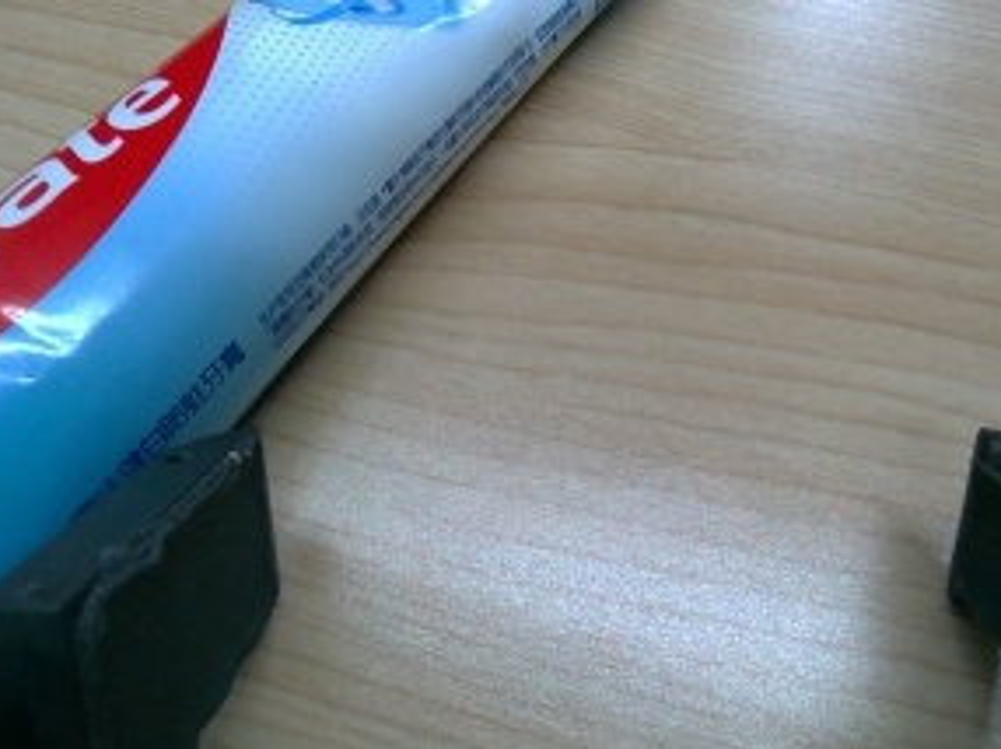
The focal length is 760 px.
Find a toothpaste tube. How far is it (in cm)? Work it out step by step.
Location: (85, 334)
Endpoints: (51, 158), (253, 394)
Size in pixels = sqrt((253 - 51)^2 + (394 - 158)^2) = 311 px
Physical size ≈ 3.7 cm
Depth = focal length * physical size / size in pixels = 760 * 3.7 / 311 = 9.0 cm
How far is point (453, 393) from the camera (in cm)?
11.5
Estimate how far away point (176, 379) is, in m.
0.089
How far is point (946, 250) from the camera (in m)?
0.128
